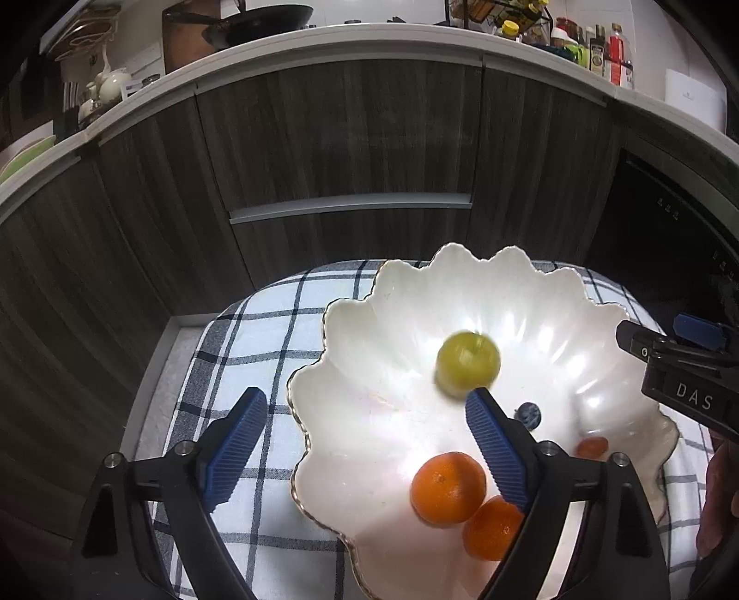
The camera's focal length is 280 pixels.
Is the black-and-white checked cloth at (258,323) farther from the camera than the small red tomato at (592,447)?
yep
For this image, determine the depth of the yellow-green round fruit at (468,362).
18.1 centimetres
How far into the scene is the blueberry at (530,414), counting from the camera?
17.6 centimetres
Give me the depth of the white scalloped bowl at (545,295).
22.7 centimetres
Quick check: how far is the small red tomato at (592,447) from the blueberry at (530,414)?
6.5 centimetres
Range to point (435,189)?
58.2 centimetres
